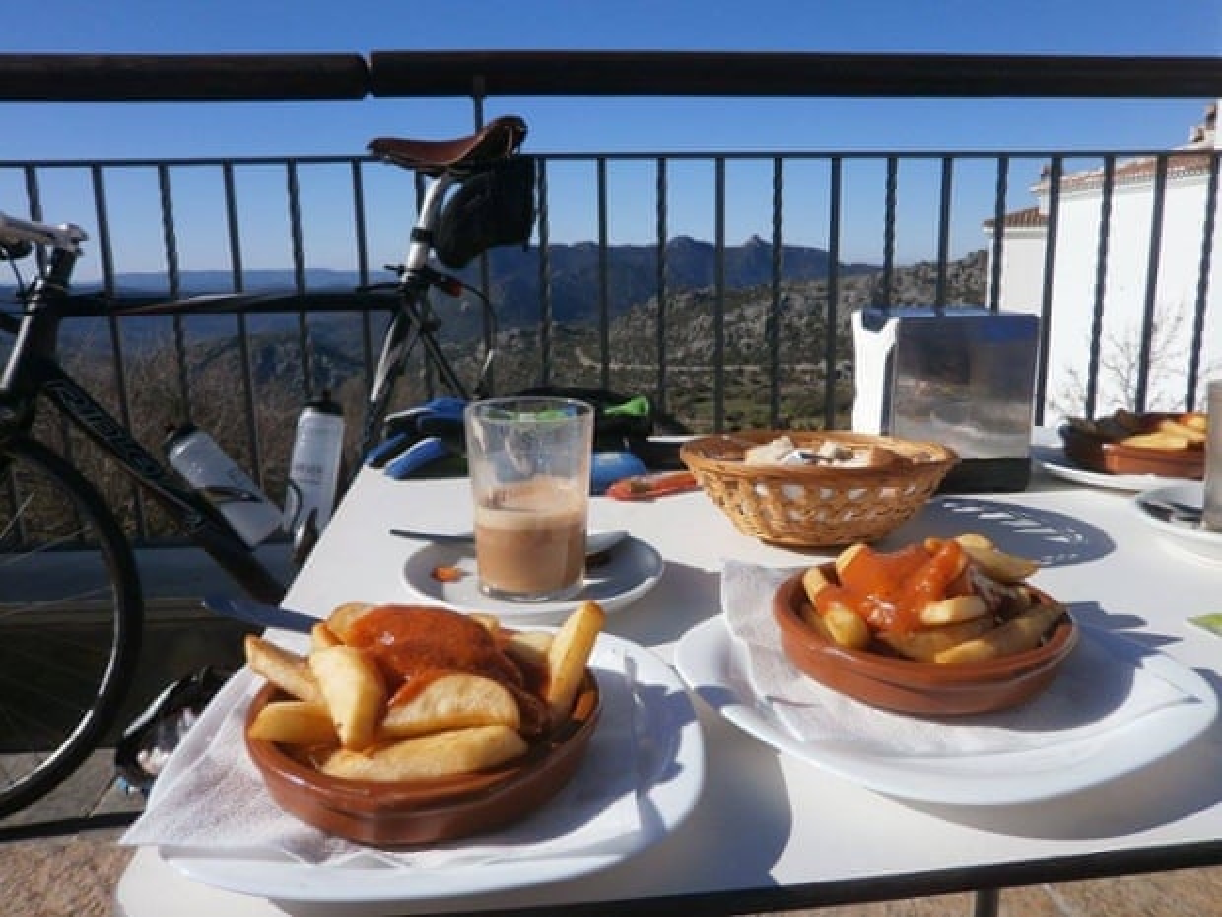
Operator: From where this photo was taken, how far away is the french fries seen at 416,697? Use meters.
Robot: approximately 0.531 m
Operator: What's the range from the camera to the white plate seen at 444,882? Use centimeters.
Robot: approximately 47.9 cm
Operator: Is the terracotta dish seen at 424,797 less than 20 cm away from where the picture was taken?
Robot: no
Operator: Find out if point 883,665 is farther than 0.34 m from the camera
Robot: yes
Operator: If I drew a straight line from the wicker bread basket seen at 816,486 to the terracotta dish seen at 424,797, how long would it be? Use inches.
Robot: approximately 16.5 in
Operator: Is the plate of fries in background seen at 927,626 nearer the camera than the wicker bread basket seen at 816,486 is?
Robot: yes
